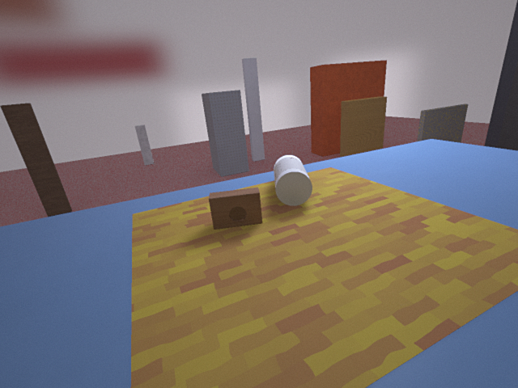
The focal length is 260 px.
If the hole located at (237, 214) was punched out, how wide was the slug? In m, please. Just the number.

0.02

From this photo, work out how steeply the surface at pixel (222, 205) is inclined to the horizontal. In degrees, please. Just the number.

90

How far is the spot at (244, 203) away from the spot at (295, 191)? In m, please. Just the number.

0.08

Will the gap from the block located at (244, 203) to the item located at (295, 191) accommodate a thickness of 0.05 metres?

No

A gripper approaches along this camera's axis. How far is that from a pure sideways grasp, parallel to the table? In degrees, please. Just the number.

22

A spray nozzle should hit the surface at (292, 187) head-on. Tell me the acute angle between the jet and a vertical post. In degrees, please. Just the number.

90

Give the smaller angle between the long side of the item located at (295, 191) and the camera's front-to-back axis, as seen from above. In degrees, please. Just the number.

3

